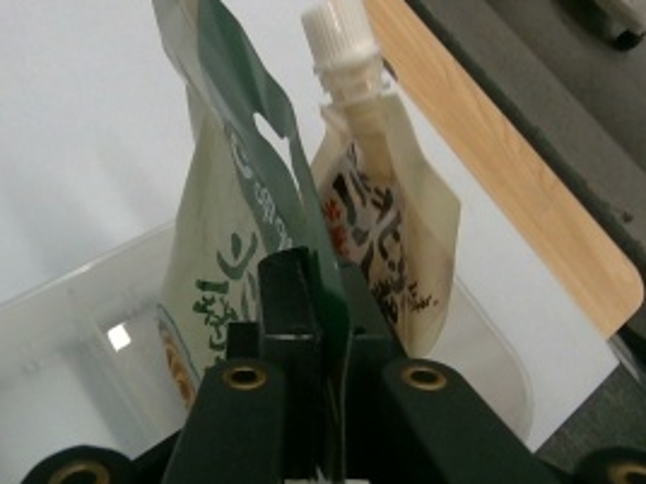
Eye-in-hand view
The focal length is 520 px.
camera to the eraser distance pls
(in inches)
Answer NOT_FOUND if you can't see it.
NOT_FOUND

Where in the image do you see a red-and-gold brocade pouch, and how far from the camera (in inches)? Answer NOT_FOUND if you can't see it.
NOT_FOUND

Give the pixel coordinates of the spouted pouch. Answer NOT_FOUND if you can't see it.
377,227

